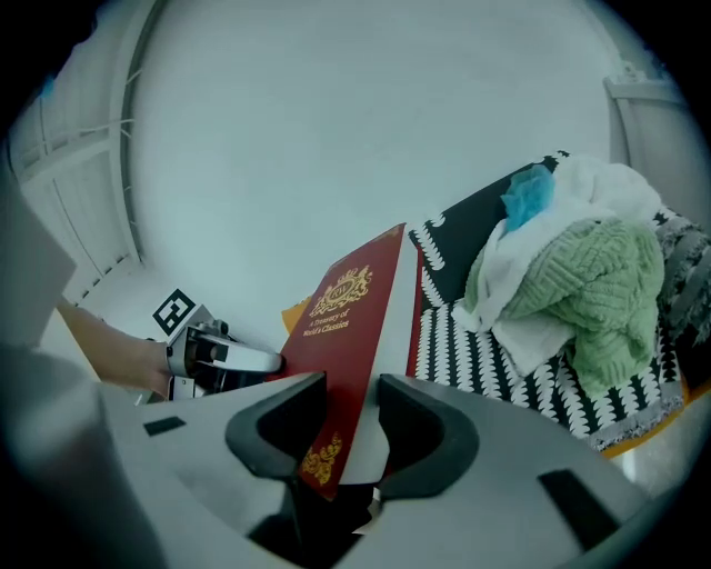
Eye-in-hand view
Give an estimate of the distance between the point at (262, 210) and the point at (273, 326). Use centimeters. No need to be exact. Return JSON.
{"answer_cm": 95}
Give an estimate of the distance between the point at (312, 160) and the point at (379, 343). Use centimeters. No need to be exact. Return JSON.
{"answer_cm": 61}
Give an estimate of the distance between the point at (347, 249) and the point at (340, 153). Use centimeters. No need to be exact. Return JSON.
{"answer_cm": 35}
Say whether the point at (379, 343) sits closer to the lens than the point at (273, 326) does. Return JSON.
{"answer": true}
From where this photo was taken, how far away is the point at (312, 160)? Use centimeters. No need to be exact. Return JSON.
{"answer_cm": 47}
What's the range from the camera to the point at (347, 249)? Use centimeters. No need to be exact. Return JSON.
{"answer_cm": 67}
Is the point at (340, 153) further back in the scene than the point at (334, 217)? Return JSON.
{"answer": false}
